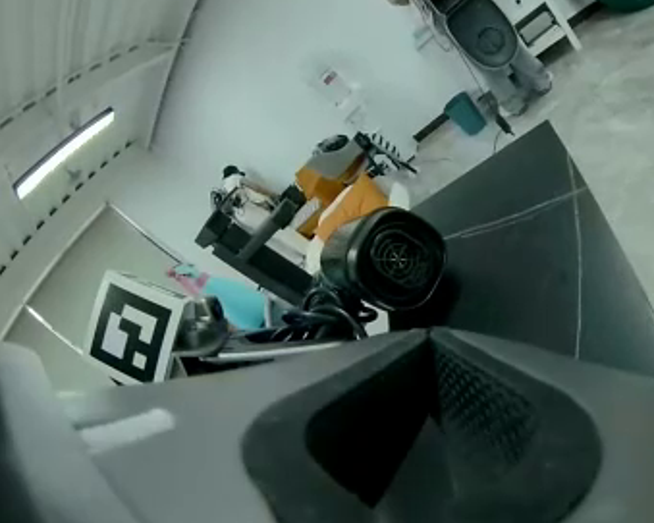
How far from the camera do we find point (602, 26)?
97.1 centimetres

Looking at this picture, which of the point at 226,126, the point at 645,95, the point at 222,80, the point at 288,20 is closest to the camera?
the point at 645,95

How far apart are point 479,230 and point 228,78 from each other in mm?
3683

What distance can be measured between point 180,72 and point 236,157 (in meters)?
1.298

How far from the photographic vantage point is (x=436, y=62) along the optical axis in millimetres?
1661

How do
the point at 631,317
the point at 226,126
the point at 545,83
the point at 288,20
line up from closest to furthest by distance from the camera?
the point at 631,317, the point at 545,83, the point at 288,20, the point at 226,126

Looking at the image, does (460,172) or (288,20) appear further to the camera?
(288,20)

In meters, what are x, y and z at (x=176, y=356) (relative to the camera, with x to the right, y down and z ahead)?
(-0.101, 0.064, 0.202)

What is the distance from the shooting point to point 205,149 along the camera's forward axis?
3998 mm

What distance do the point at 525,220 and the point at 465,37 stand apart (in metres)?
1.624

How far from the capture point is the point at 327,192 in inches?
117.36

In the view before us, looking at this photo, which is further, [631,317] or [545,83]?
[545,83]

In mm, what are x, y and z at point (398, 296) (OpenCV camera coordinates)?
(47, 24, 197)

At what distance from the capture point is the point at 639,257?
0.566 meters

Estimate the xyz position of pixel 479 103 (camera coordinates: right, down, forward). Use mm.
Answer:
(1177, -1257, 1877)

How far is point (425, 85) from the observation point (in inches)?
89.99

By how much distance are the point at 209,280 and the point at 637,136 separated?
1508mm

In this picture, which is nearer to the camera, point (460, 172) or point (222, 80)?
point (460, 172)

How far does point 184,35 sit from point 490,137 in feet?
11.552

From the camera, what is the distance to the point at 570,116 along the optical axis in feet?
3.381

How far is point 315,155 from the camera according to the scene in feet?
7.177

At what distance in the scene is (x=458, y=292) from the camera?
0.203 m

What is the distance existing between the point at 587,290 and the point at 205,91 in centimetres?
410.3
